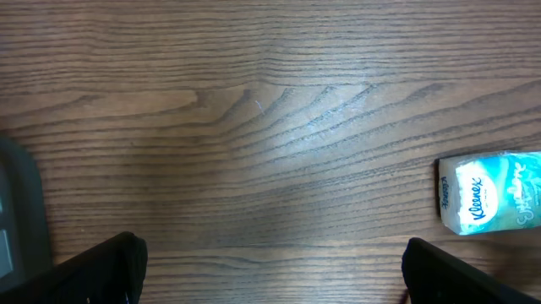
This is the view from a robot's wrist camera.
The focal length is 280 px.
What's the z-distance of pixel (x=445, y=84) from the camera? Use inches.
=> roughly 8.2 in
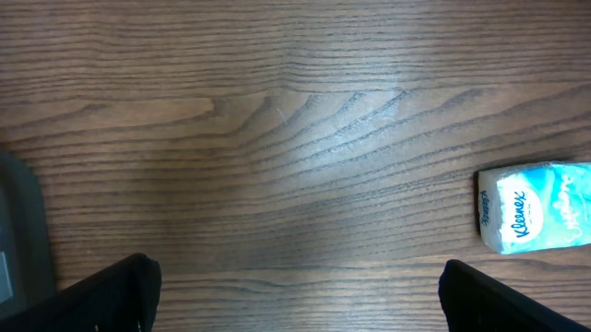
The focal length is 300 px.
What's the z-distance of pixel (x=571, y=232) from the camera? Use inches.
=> roughly 7.3 in
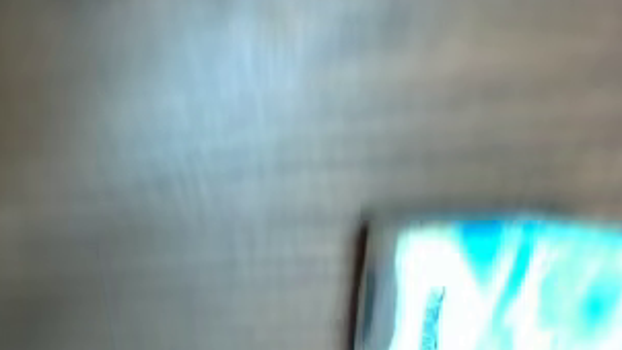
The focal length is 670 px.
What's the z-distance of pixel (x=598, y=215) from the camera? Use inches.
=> roughly 9.0 in
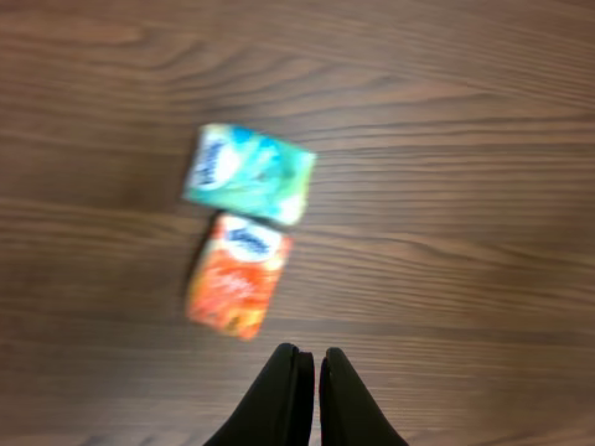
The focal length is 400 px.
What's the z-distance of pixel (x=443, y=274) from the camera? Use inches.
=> roughly 12.7 in
